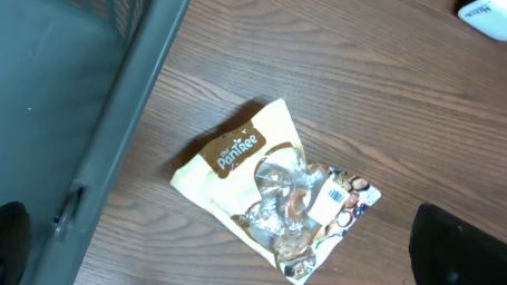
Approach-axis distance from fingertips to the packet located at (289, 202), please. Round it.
About 25 centimetres.
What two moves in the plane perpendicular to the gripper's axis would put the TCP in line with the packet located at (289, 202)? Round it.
Move 8 centimetres to the right and 22 centimetres down.
